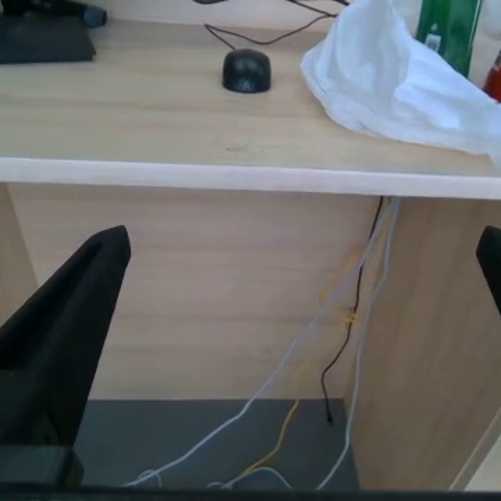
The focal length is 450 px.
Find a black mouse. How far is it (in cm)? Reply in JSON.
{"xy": [248, 63], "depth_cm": 45.7}
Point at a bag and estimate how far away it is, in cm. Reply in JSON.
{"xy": [377, 84], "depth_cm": 35.8}
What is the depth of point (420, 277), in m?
0.78
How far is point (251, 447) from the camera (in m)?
1.16
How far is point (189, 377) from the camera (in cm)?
121.9
